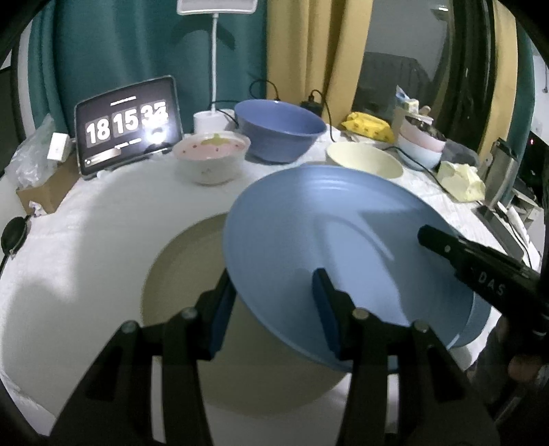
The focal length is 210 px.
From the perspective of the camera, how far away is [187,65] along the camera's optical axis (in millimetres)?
339

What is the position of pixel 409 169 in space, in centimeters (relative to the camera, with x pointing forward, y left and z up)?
(40.1, -31.3, 12.1)

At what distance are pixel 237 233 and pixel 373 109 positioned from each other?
0.933m

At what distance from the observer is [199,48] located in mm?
314

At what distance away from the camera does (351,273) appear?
0.145 meters

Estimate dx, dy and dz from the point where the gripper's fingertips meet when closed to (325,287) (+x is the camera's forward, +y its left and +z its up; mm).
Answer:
(-30, -27, 2)

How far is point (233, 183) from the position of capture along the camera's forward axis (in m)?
0.319

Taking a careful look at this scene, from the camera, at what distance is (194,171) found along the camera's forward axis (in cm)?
27.6

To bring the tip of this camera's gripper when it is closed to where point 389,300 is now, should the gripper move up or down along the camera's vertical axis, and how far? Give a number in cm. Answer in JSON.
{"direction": "down", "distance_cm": 2.1}

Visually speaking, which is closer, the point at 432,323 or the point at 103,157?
the point at 432,323

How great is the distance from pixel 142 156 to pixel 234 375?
423mm

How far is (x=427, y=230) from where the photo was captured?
145mm

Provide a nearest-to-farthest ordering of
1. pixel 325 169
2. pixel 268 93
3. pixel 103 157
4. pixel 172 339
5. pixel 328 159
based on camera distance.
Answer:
pixel 172 339 → pixel 325 169 → pixel 328 159 → pixel 103 157 → pixel 268 93

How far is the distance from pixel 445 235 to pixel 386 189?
0.085 metres

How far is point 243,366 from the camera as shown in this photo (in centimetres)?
13.3

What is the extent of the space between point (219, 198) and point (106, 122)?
326 mm

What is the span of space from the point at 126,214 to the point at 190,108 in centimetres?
30.1

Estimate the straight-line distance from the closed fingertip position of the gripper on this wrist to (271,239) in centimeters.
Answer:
2.9

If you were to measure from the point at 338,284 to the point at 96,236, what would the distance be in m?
0.299

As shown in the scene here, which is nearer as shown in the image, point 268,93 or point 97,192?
point 97,192

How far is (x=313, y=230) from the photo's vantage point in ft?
0.563

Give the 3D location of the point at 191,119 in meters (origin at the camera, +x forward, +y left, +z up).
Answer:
(0.433, 0.194, 0.244)

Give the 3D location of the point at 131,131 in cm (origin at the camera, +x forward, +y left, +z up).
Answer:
(33.8, 29.6, 18.9)

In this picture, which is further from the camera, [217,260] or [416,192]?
[416,192]

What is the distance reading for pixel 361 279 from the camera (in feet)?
0.467

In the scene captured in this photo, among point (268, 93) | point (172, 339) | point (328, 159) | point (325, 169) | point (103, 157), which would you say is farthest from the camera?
point (268, 93)

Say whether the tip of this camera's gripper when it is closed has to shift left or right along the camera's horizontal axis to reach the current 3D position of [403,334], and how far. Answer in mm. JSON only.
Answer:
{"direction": "right", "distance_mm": 55}
